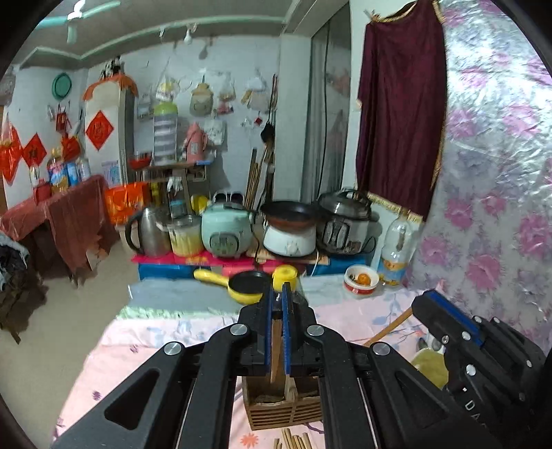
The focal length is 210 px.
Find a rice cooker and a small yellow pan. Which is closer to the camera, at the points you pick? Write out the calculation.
Rice cooker: pixel (227, 234), depth: about 79.8 cm
Small yellow pan: pixel (246, 287), depth: about 63.8 cm
Depths: 63.8 < 79.8
Closer to the camera: small yellow pan
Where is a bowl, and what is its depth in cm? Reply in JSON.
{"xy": [357, 289], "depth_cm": 61.6}
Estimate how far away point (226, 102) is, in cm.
186.1
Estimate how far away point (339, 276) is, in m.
0.774
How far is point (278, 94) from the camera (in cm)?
175.2
